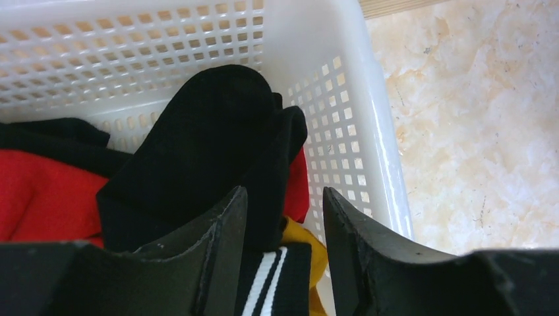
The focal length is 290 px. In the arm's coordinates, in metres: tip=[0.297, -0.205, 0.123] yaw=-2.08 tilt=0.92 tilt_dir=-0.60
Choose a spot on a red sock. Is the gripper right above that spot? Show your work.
Red sock: pixel (49, 213)
Going straight down, the gripper lands at: (279, 192)
Gap right in the picture ~ -0.135 m
Gap up in the picture ~ -0.014 m
Picture right, in the arm's axes = (cos(yaw), sin(yaw)) = (cos(-2.08), sin(-2.08)) = (-0.487, -0.873)
Picture up, in the arm's axes = (-sin(yaw), cos(yaw)) = (0.873, -0.487)
Move = gap right * picture right + gap up * picture up = -0.135 * (-0.487, -0.873) + (-0.014) * (0.873, -0.487) = (0.054, 0.125) m
Target = tip + move = (0.297, -0.205) + (0.054, 0.125) = (0.351, -0.080) m
Distance to move = sqrt(0.054**2 + 0.125**2) = 0.136 m
Lined up (within 0.02 m)? 0.136 >= 0.02, so no
